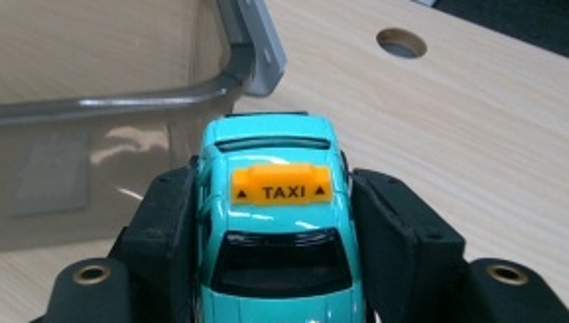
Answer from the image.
teal toy taxi visible?
yes
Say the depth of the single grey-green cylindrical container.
I can't find the single grey-green cylindrical container in this picture.
Next: depth of the point at column 453, row 10 minus depth of the point at column 170, row 322.
The point at column 453, row 10 is 169.9cm farther back.
How far does the point at column 115, row 69 lie from the point of view of this shot?
Around 35.3cm.
